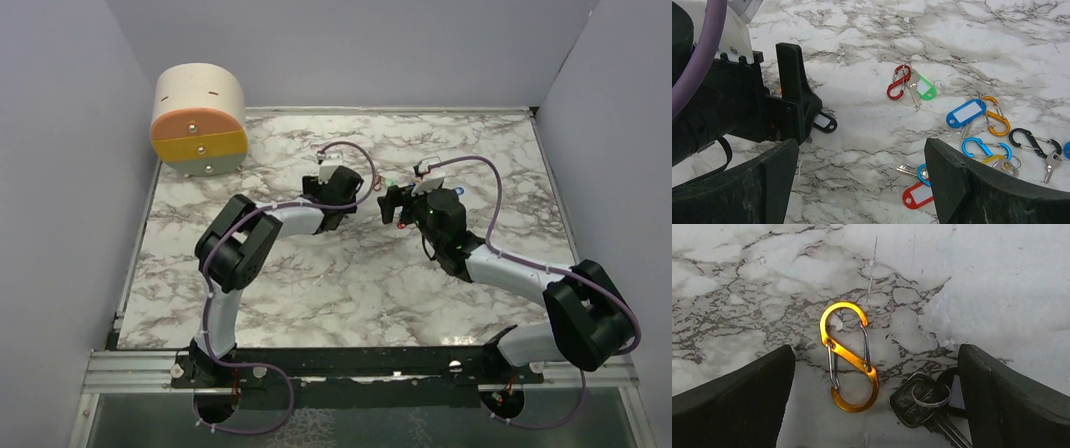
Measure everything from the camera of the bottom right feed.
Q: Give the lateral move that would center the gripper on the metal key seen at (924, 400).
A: Right: 0.02 m
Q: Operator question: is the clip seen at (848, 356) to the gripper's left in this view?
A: Yes
